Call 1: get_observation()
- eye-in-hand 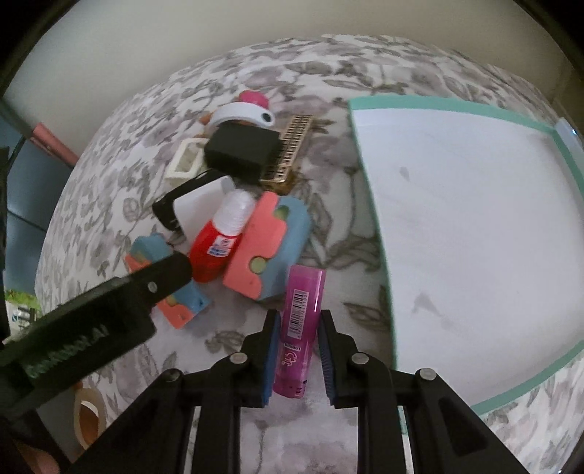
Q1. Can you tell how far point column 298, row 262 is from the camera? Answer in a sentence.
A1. Looking through the camera, point column 298, row 262 is about 149 mm away.

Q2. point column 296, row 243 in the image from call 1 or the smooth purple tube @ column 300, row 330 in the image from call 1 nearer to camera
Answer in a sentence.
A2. From the camera's viewpoint, the closer of point column 296, row 243 in the image from call 1 and the smooth purple tube @ column 300, row 330 in the image from call 1 is the smooth purple tube @ column 300, row 330 in the image from call 1.

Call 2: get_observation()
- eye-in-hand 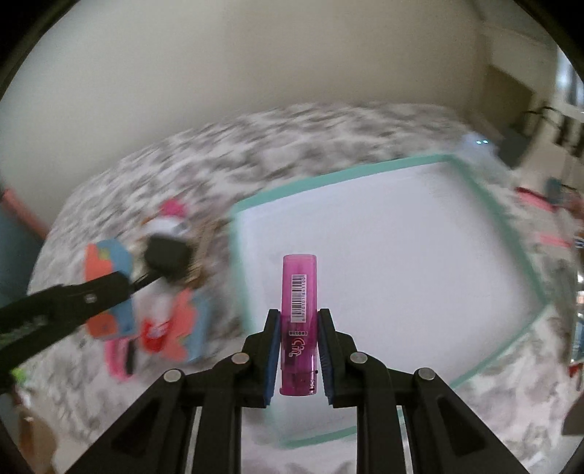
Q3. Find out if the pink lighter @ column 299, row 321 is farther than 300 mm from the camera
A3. No.

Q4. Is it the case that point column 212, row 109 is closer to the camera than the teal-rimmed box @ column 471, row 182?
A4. No.

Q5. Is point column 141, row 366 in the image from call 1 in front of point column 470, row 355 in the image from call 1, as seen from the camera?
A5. No.

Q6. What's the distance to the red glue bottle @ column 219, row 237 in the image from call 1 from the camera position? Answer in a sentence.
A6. The distance from the camera to the red glue bottle @ column 219, row 237 in the image from call 1 is 126 mm.

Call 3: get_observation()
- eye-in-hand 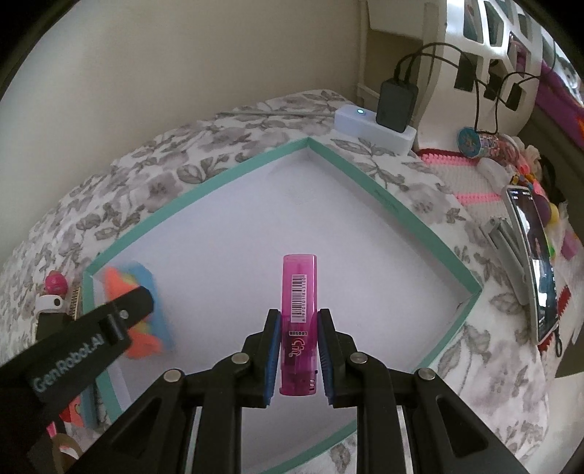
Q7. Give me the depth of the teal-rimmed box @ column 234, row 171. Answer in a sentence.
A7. The teal-rimmed box @ column 234, row 171 is at a depth of 204 mm.

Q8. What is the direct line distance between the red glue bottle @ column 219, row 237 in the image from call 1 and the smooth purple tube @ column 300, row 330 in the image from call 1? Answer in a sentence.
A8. The distance separating the red glue bottle @ column 219, row 237 in the image from call 1 and the smooth purple tube @ column 300, row 330 in the image from call 1 is roughly 70 mm.

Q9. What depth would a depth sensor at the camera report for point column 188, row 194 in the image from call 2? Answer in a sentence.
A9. The distance between the lens and point column 188, row 194 in the image from call 2 is 298 mm.

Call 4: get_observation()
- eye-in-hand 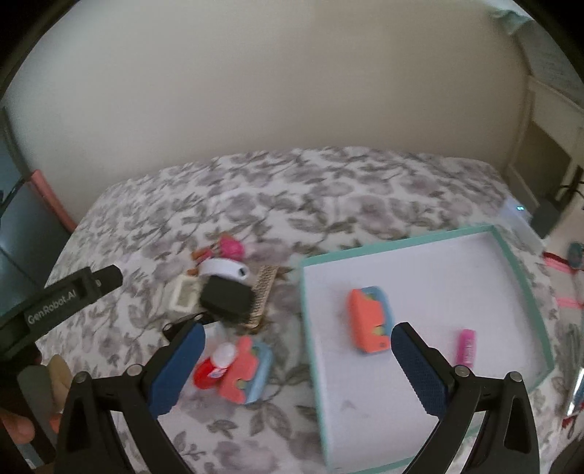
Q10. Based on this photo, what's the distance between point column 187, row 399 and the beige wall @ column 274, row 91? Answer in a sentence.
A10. The distance of point column 187, row 399 from the beige wall @ column 274, row 91 is about 565 mm.

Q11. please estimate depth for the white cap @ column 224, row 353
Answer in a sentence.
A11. The depth of the white cap @ column 224, row 353 is 184 mm.

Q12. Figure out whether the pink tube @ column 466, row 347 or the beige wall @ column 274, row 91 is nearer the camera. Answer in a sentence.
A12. The nearer to the camera, of the beige wall @ column 274, row 91 and the pink tube @ column 466, row 347, is the pink tube.

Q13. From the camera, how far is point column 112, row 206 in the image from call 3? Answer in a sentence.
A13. Point column 112, row 206 in the image from call 3 appears at a camera distance of 240 mm.

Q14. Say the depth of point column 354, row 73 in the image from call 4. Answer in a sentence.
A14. The photo places point column 354, row 73 in the image from call 4 at a depth of 333 mm.

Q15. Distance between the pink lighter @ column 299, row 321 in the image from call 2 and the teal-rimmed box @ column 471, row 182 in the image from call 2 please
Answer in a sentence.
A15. The distance from the pink lighter @ column 299, row 321 in the image from call 2 to the teal-rimmed box @ column 471, row 182 in the image from call 2 is 269 mm.

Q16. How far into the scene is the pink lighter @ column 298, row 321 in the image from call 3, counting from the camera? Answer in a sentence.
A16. The distance from the camera to the pink lighter @ column 298, row 321 in the image from call 3 is 113 mm.

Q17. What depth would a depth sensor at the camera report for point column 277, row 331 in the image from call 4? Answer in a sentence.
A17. The distance between the lens and point column 277, row 331 in the image from call 4 is 237 mm.

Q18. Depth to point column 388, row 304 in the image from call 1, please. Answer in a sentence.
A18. Along the camera's viewing axis, point column 388, row 304 in the image from call 1 is 128 mm out.

